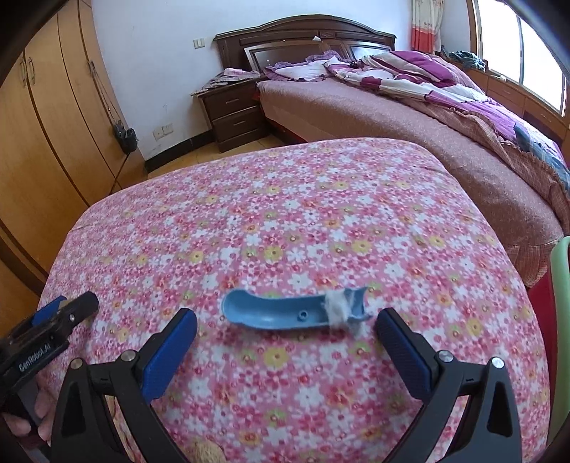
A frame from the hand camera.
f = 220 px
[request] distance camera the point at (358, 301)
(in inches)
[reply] approx. 4.2 inches
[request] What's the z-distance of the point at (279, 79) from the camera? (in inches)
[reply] approx. 50.4 inches
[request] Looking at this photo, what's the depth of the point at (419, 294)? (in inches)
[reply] approx. 4.5 inches
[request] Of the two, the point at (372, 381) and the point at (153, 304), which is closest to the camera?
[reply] the point at (372, 381)
